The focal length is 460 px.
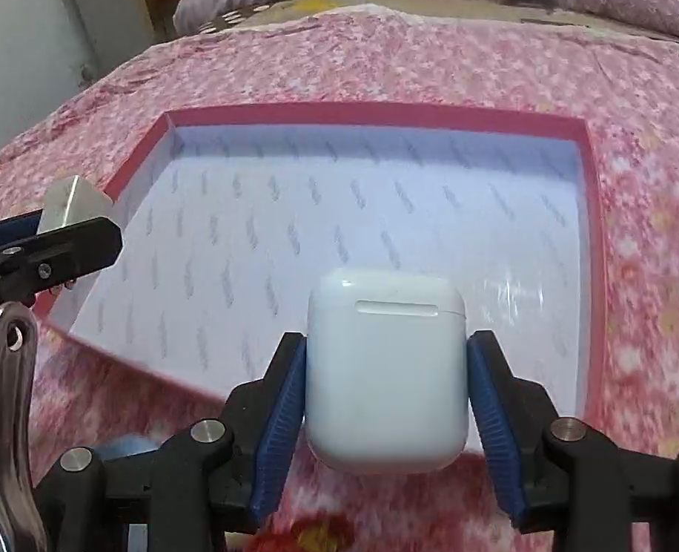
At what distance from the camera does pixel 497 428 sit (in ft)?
0.276

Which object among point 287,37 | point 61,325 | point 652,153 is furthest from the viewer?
point 287,37

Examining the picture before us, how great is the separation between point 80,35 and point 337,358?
1.774 m

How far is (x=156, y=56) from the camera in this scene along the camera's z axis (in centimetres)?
51.2

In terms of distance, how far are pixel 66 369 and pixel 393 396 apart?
22.0cm

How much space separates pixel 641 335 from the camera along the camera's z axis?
6.63 inches

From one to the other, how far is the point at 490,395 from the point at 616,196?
7.11 inches

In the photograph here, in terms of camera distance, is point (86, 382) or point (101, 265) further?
point (86, 382)

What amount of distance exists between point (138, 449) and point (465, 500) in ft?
0.460

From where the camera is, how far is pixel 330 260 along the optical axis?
9.04 inches

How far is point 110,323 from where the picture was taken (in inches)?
9.50

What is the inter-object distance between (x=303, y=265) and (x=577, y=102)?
239 mm

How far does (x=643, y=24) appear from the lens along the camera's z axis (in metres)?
0.421

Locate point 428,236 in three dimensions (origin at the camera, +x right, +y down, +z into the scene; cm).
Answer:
(4.4, -2.0, 22.4)

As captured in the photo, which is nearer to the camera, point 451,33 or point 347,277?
point 347,277

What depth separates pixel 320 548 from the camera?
146mm

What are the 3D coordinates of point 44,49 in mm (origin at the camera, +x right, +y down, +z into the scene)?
(-1052, -732, 1195)

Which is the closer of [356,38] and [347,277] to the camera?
[347,277]

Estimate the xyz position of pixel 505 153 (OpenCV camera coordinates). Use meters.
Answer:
(0.092, -0.068, 0.236)

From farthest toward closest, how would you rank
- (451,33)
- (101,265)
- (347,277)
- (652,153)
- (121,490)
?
(451,33)
(652,153)
(101,265)
(347,277)
(121,490)

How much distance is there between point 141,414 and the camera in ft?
0.680

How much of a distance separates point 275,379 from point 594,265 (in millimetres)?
140

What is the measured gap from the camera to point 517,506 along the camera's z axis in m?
0.066
